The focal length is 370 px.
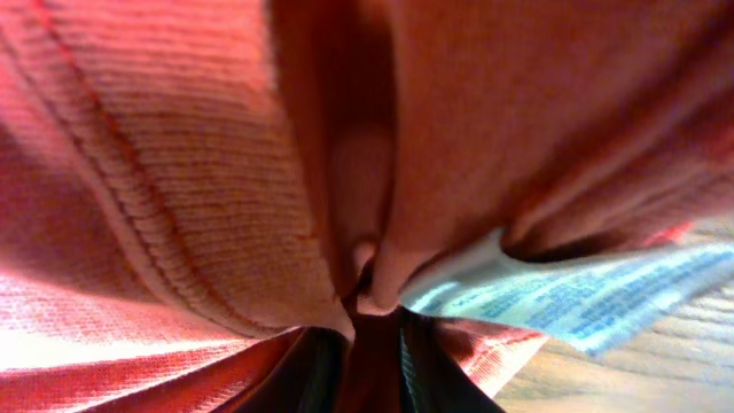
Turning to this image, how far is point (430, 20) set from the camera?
0.214ft

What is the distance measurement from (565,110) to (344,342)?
7.0cm

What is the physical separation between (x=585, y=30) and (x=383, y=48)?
38 millimetres

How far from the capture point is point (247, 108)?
0.212 ft

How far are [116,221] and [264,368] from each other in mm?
54

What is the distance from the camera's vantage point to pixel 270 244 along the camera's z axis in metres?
0.079

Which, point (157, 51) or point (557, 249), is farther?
point (557, 249)

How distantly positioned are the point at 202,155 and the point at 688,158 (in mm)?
101

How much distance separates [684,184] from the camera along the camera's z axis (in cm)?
8.4

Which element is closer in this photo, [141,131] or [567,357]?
[141,131]

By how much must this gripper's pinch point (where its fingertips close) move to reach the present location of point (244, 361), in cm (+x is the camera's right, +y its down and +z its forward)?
(-3.2, 0.8, 0.5)

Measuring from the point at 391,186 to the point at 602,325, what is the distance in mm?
77

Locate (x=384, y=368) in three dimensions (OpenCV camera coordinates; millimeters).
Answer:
(5, 41, 93)

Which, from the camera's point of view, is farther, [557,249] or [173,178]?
[557,249]

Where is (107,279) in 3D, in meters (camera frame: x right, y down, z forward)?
(-0.053, 0.015, 0.076)

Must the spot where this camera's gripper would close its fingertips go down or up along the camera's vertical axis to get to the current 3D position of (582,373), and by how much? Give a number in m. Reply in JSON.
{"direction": "down", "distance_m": 0.022}

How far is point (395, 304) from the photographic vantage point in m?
0.092

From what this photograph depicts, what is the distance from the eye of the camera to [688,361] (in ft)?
0.385

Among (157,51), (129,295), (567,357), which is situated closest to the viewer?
(157,51)

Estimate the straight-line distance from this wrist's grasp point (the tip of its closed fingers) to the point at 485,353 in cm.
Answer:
3.8

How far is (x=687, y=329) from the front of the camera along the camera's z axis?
0.110 m

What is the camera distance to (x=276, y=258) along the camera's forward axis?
0.081 m

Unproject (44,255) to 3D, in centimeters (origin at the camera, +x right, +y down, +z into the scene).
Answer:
(-6.1, 1.0, 7.1)

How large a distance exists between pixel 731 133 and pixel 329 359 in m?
0.097

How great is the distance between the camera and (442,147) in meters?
0.077

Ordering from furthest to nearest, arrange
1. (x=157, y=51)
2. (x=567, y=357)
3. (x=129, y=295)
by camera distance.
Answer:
(x=567, y=357) > (x=129, y=295) > (x=157, y=51)

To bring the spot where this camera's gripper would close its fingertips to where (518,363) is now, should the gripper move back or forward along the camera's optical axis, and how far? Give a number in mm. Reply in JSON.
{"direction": "forward", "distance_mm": 20}
